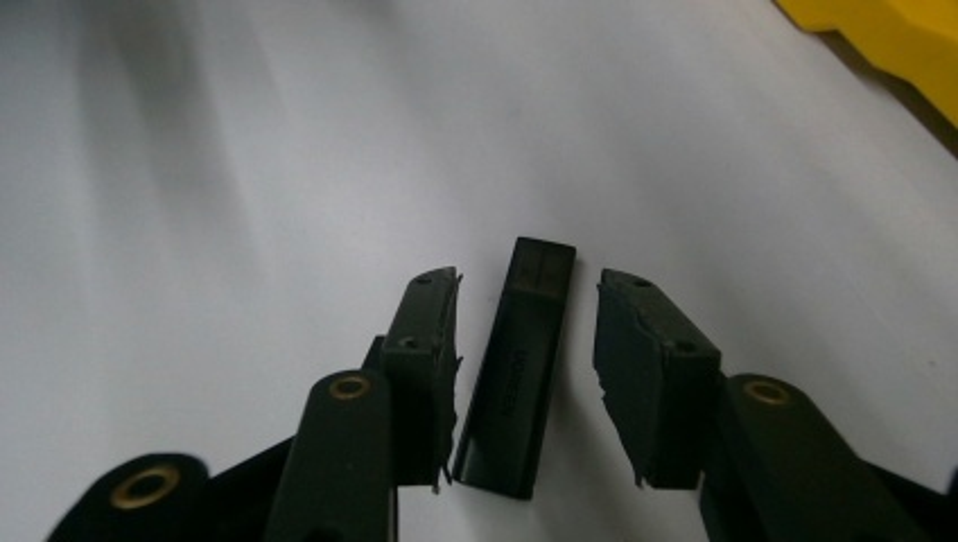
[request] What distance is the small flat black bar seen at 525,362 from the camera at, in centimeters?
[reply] 10.1
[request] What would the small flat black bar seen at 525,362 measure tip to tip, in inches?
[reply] 2.2
